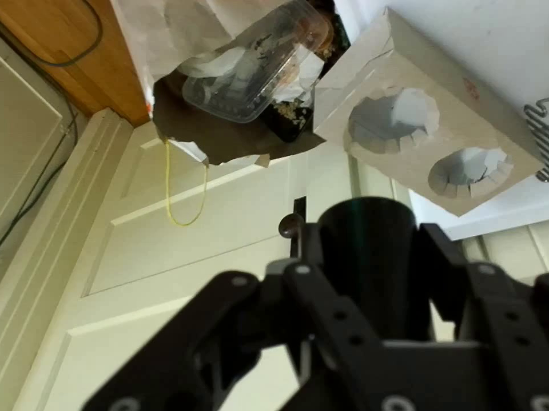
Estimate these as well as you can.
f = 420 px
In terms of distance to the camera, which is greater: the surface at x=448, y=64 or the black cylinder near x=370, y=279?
The surface at x=448, y=64 is further.
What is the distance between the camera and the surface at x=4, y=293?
Its depth is about 118.0 cm.
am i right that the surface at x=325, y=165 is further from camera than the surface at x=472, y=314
yes
